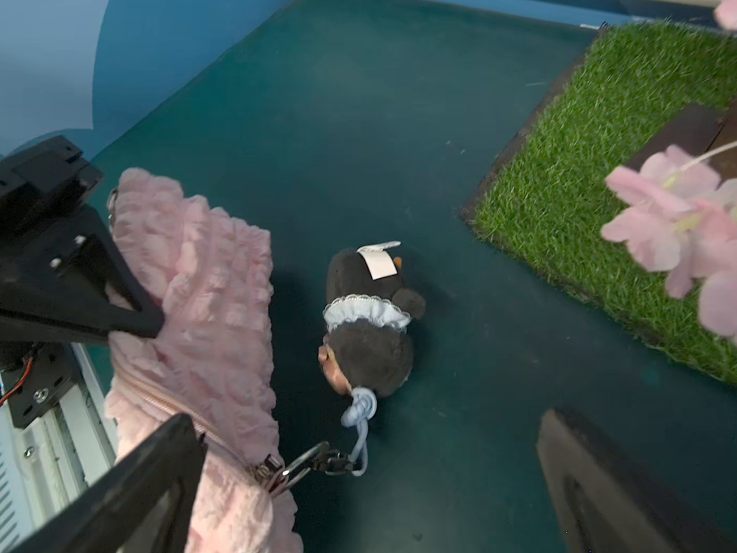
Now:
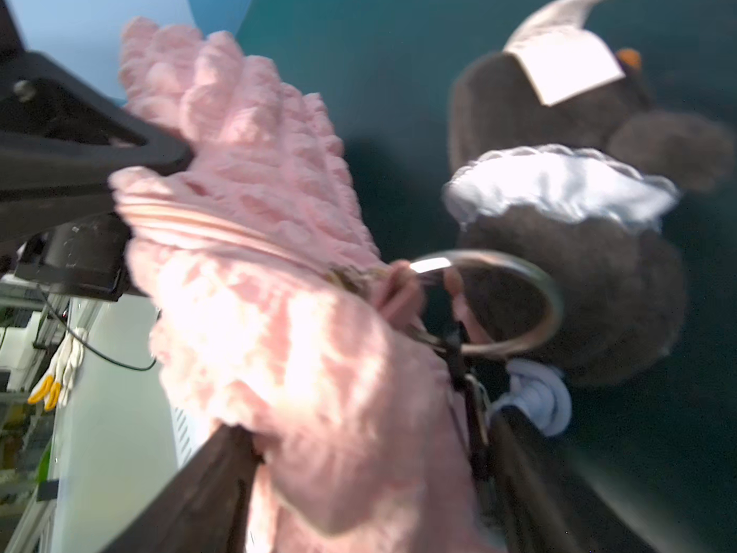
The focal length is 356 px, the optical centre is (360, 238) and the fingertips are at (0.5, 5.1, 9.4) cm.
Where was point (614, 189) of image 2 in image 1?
[393, 315]
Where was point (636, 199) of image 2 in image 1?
[399, 319]
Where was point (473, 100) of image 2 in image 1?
[343, 269]
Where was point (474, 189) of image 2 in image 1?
[342, 309]
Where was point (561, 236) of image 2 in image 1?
[376, 332]
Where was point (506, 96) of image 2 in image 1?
[357, 271]
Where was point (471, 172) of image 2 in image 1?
[342, 301]
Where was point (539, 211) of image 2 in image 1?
[368, 321]
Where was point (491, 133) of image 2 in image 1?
[351, 285]
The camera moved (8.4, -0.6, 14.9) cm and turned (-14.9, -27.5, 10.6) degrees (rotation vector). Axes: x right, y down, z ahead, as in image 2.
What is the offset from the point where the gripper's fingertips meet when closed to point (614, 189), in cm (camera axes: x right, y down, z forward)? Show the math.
Same point in image 1: (393, 315)
Lens distortion: small, but non-square pixels can throw off triangulation
Depth by eye ≈ 9.7 cm
Right of the camera = (x − centre x) × depth ÷ focal length = (614 − 360) × 9.7 ÷ 356 = 6.9 cm
Down from the camera = (y − centre y) × depth ÷ focal length = (189 − 238) × 9.7 ÷ 356 = -1.3 cm
Offset = (right, down, depth) − fingertips = (6.9, -1.3, 9.7) − (0.5, 5.1, 9.4) = (6.4, -6.4, 0.3) cm
If I closed now, would that point be between the fingertips? no
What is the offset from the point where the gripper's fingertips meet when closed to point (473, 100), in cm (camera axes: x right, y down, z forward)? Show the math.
Same point in image 1: (343, 269)
Lens distortion: small, but non-square pixels can throw off triangulation
Depth by eye ≈ 12.0 cm
Right of the camera ≈ 3.8 cm
Down from the camera ≈ -4.3 cm
Offset = (right, down, depth) − fingertips = (3.8, -4.3, 12.0) − (0.5, 5.1, 9.4) = (3.3, -9.4, 2.6) cm
If I closed now, would that point be between the fingertips? no
